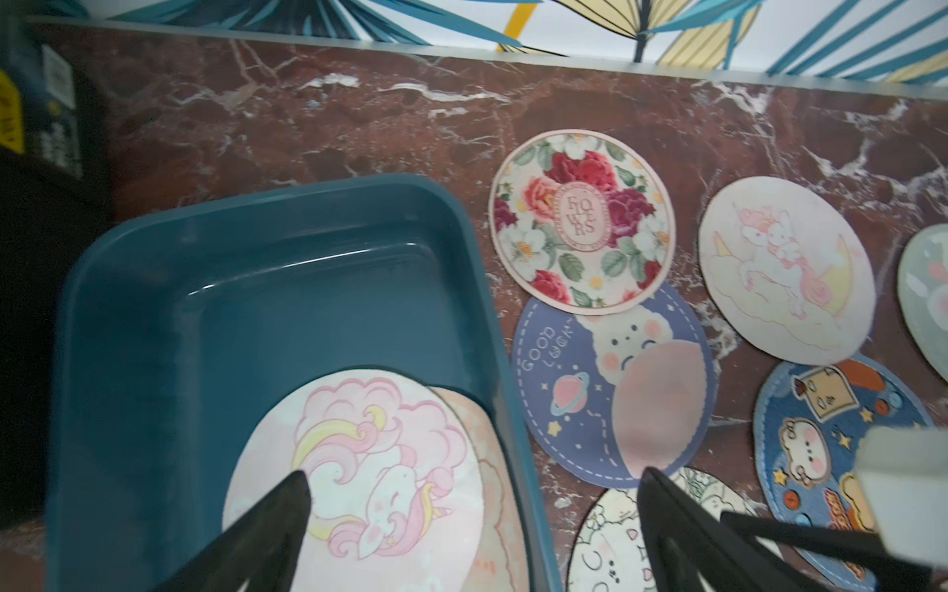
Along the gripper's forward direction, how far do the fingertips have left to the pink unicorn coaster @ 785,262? Approx. 23.9 centimeters.
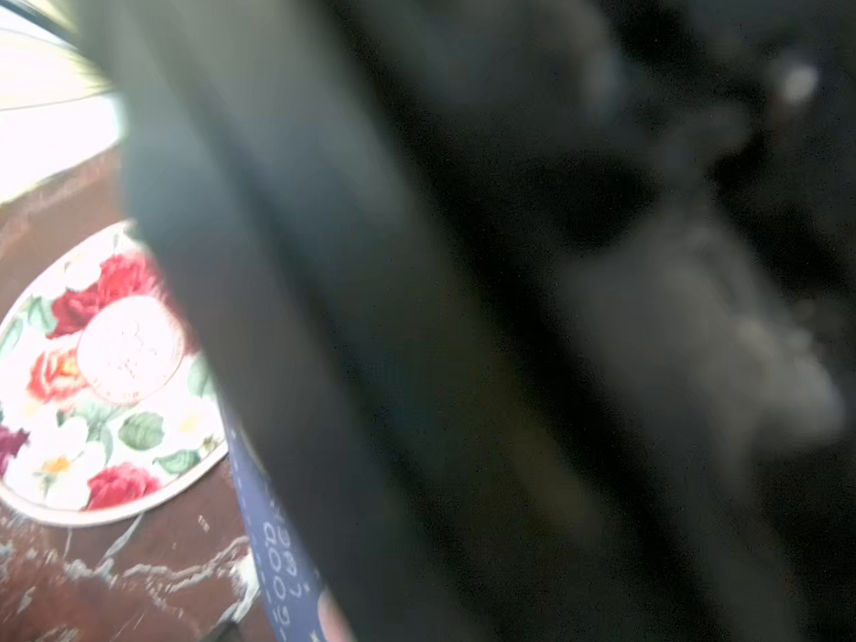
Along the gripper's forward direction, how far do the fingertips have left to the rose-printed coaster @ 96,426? Approx. 13.9 centimeters.
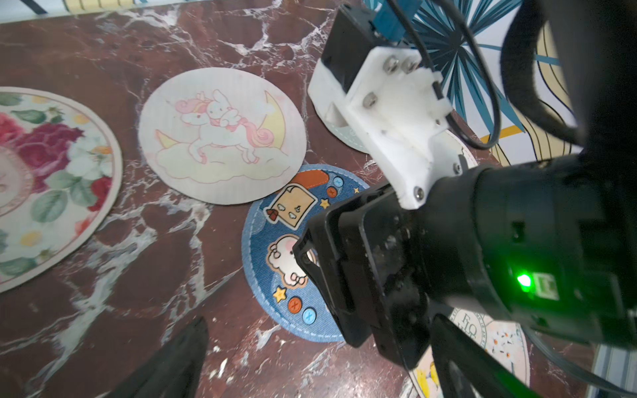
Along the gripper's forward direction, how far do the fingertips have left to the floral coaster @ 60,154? Approx. 13.5 centimeters.
